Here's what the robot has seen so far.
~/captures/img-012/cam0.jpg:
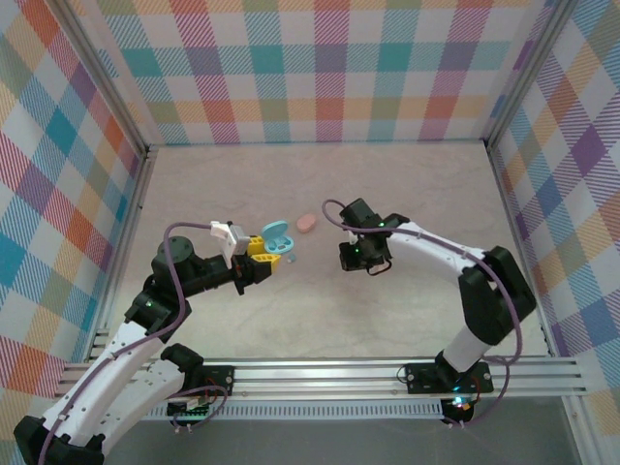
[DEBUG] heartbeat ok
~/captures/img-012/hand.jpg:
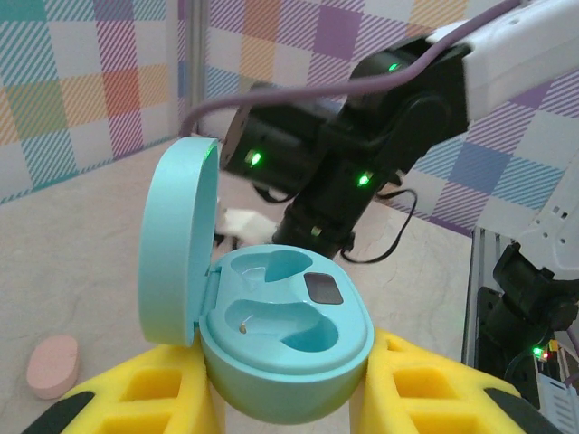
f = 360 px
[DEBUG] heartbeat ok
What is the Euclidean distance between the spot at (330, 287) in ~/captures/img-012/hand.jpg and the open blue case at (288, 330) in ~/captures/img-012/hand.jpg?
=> 0.016 m
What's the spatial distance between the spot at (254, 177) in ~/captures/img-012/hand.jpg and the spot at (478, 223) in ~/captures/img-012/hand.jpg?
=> 0.658 m
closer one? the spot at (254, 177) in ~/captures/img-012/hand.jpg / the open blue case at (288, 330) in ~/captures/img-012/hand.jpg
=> the open blue case at (288, 330) in ~/captures/img-012/hand.jpg
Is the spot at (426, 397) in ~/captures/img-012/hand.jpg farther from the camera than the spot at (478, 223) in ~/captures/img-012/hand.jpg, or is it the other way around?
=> the spot at (478, 223) in ~/captures/img-012/hand.jpg
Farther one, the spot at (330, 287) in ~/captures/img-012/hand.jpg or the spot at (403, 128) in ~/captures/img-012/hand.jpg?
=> the spot at (403, 128) in ~/captures/img-012/hand.jpg
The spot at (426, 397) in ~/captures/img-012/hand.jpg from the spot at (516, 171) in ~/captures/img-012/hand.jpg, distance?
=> 0.745 m
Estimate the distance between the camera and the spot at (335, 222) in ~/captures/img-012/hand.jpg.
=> 0.285 m
